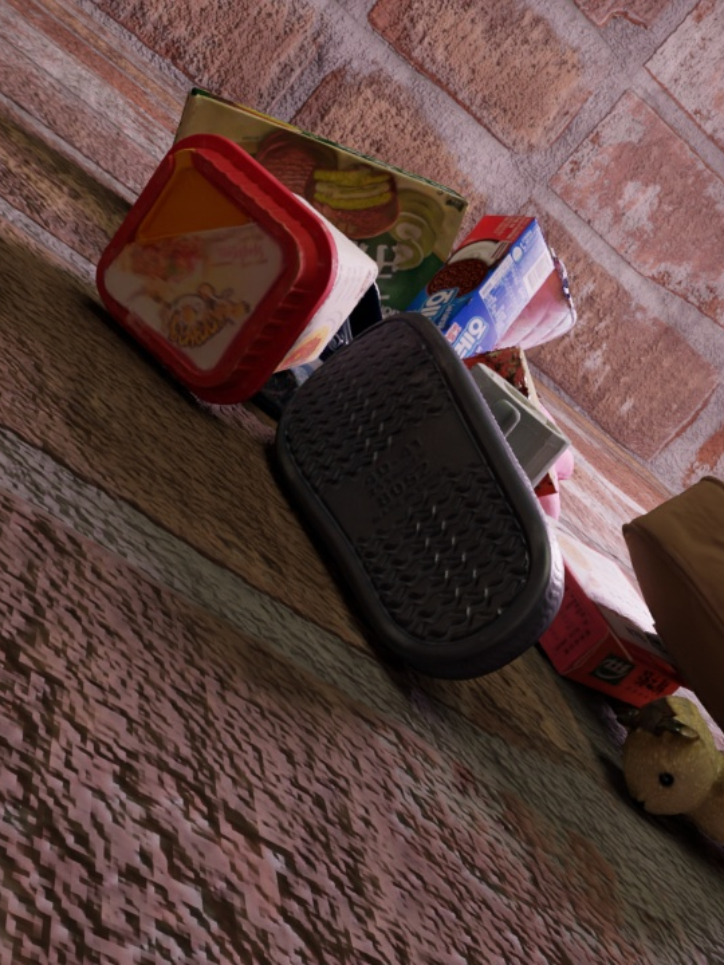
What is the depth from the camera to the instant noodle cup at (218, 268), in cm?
68.0
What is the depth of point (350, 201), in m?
0.975
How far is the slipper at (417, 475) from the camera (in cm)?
61.3
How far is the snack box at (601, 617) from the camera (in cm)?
77.1
